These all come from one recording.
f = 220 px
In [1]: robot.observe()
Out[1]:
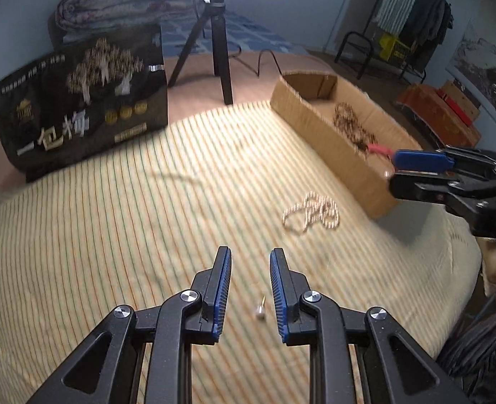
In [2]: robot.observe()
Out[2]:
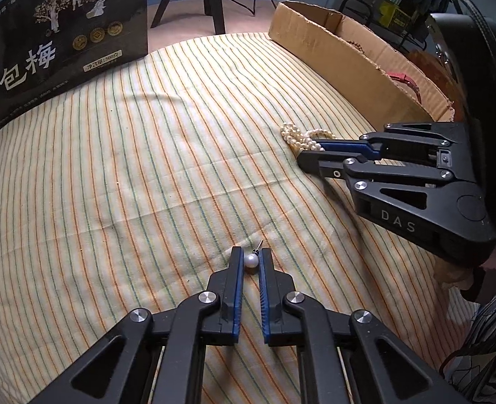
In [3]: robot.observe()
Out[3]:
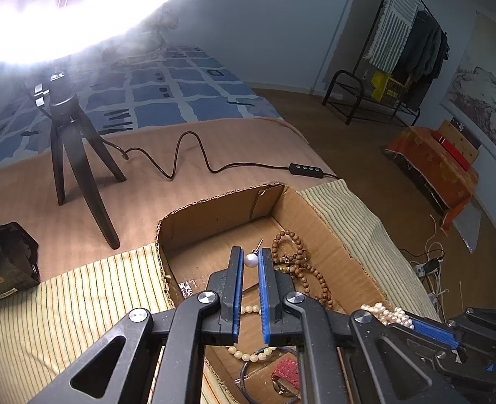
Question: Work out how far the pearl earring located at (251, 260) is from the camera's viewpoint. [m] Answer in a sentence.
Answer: I'd say 0.11 m.

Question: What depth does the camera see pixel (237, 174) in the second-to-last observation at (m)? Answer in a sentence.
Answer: It's 0.15 m away.

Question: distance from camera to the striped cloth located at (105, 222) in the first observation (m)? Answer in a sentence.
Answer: I'd estimate 0.19 m.

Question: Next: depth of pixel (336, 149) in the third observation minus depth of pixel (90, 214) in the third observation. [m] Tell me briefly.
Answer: Close to 0.98 m.

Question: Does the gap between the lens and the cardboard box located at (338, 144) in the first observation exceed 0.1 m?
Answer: Yes

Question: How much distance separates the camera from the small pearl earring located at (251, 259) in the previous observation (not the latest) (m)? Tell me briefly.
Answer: 0.12 m, roughly.

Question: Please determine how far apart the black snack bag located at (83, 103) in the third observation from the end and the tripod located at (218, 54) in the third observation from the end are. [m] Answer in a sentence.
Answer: My estimate is 0.22 m.

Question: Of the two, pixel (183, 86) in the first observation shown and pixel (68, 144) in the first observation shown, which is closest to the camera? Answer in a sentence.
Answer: Pixel (68, 144) in the first observation shown is nearer.

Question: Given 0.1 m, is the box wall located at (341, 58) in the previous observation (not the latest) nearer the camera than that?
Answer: No

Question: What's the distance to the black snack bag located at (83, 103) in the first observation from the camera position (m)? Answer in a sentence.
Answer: The depth is 0.19 m.

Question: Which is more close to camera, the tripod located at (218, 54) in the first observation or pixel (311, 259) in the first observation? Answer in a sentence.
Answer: Pixel (311, 259) in the first observation sits closer.

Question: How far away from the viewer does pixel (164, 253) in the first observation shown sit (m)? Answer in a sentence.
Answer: It's about 0.19 m away.

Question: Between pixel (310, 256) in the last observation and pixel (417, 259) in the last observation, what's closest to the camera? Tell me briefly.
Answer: pixel (310, 256) in the last observation

